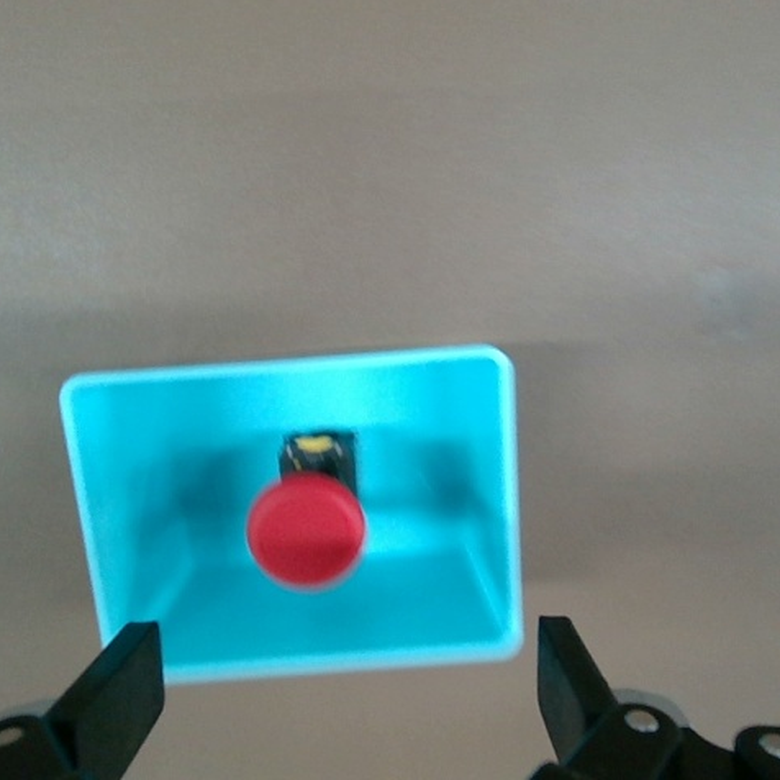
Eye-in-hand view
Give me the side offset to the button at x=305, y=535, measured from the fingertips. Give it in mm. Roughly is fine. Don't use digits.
eighteen millimetres to the left
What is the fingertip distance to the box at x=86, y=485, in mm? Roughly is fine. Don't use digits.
one hundred six millimetres
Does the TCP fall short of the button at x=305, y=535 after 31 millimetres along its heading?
yes
